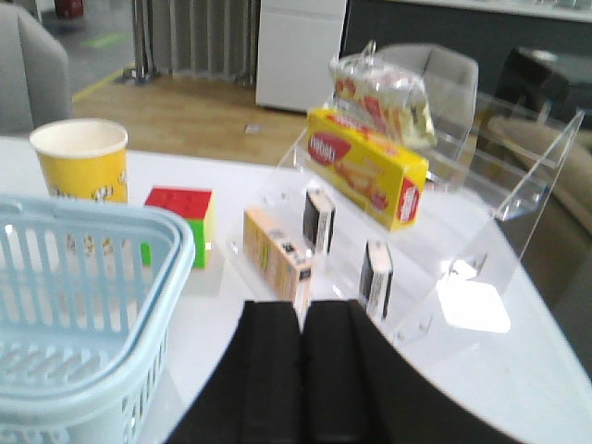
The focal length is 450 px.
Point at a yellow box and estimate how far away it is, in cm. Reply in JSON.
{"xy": [379, 173], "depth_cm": 51.5}
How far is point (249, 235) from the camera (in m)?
0.656
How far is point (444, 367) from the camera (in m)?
0.559
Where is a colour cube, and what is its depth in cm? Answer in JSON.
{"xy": [191, 203], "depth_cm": 64.3}
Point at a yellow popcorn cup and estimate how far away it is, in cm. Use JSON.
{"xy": [93, 153], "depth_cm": 56.8}
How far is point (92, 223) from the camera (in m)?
0.449
